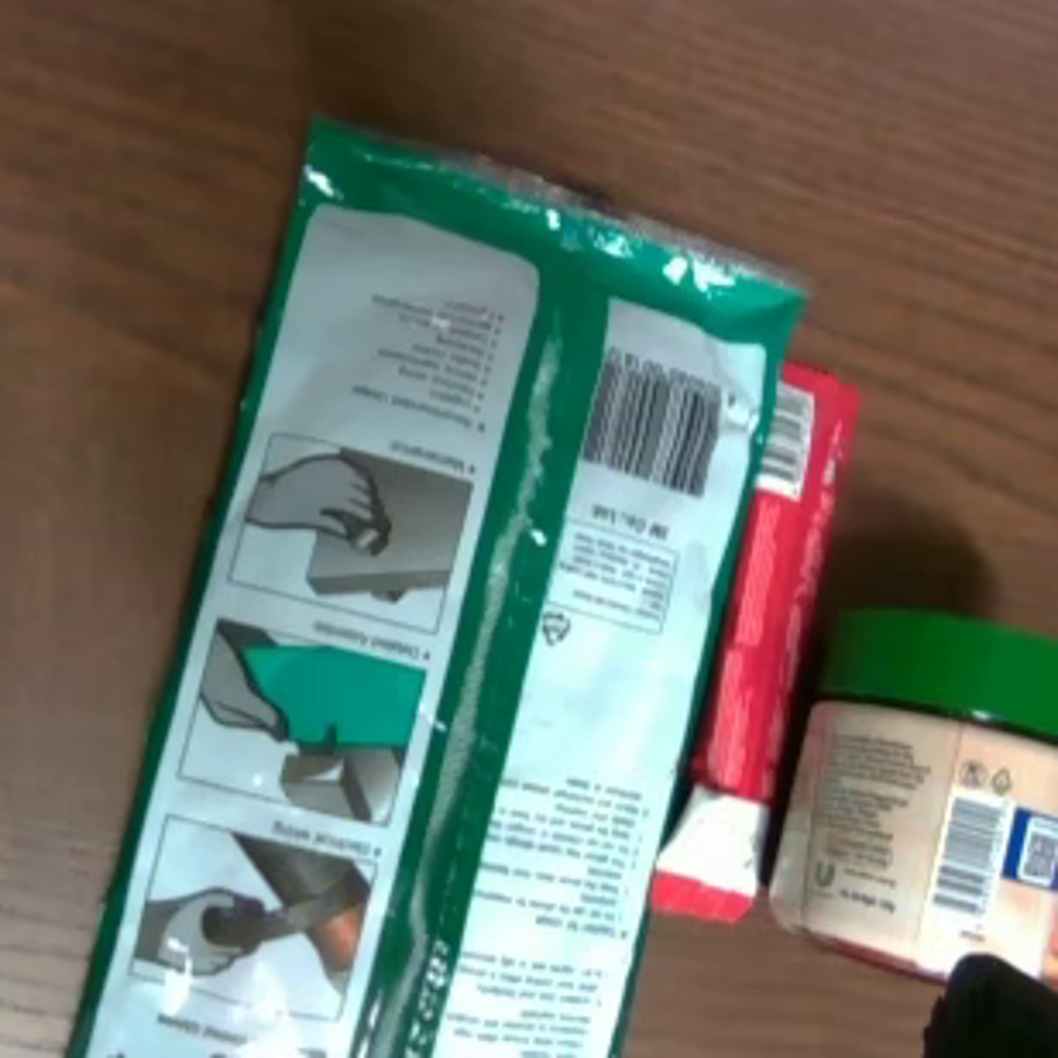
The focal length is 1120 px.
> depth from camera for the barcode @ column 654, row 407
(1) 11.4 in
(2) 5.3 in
(1)
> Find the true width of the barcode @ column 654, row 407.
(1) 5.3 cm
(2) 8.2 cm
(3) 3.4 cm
(3)
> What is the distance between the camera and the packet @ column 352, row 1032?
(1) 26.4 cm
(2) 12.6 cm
(1)
